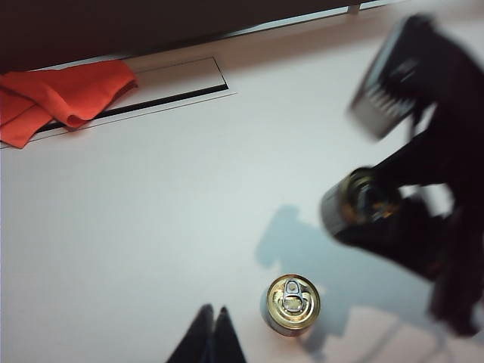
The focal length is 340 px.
> Tell me which way, left or right, the TCP should go for the can at <293, 302>.
Right.
> Tool tip moves 10 cm along its heading. Still short of the can at <293, 302> afterwards? Write 1 for yes and 0 for no.
1
